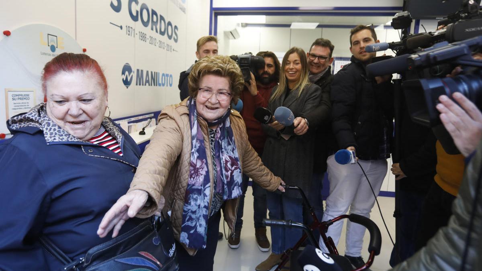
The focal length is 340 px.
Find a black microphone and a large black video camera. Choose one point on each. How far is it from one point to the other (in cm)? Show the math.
Black microphone: at (389, 66), depth ~ 127.8 cm
Large black video camera: at (248, 64), depth ~ 228.8 cm
Gap in the image plane ~ 54.1 cm
Depth gap = 228.8 - 127.8 = 101.0 cm
Distance = sqrt(gap in the image plane**2 + depth gap**2) = sqrt(54.1**2 + 101.0**2) = 114.6 cm
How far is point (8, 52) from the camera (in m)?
1.517
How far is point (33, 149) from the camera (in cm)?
110.9
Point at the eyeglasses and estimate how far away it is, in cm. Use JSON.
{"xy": [218, 94], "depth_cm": 166.0}
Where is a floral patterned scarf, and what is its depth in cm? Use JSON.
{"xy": [203, 175], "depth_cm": 157.2}
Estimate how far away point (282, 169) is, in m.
2.313
